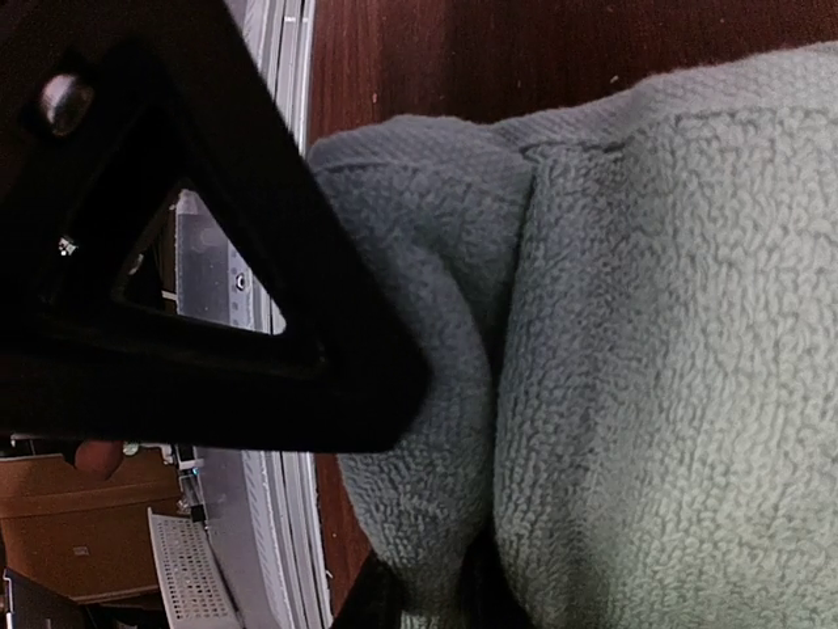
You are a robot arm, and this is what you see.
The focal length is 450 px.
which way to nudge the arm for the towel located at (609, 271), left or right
Right

